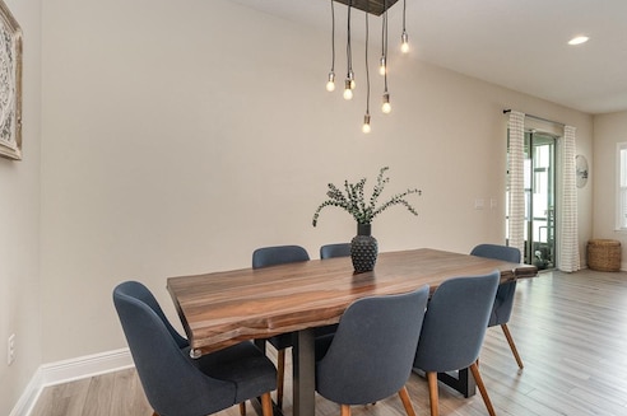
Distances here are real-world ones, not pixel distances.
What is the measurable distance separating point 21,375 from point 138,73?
78.6 inches

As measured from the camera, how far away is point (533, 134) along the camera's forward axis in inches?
205

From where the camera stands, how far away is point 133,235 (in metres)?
2.61

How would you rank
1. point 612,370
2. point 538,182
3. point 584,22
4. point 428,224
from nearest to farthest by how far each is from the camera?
point 612,370
point 584,22
point 428,224
point 538,182

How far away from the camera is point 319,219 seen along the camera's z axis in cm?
337

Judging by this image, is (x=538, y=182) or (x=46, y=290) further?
(x=538, y=182)

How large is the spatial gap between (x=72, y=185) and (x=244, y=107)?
1.33 meters

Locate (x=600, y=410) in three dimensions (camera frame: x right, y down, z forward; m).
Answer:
(1.64, 1.16, 1.86)

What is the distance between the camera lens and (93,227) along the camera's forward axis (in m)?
2.51

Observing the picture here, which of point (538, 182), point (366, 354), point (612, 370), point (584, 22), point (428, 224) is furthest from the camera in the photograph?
point (538, 182)

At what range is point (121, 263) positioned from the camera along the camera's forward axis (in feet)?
8.51

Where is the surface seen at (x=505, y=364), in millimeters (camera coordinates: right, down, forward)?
(1417, 1151, 2448)

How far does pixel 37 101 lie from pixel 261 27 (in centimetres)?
172

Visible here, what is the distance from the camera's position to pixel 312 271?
81.3 inches

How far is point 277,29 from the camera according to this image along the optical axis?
10.1 ft

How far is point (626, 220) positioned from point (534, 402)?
5565 mm

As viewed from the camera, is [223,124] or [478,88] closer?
[223,124]

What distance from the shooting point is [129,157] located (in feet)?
8.47

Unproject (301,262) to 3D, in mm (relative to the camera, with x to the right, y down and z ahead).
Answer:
(-71, 371, 2379)

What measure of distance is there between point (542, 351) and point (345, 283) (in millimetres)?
1991

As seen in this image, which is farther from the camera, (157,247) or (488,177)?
(488,177)

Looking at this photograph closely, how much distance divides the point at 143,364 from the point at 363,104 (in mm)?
2988

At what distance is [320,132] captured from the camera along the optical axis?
10.9 ft
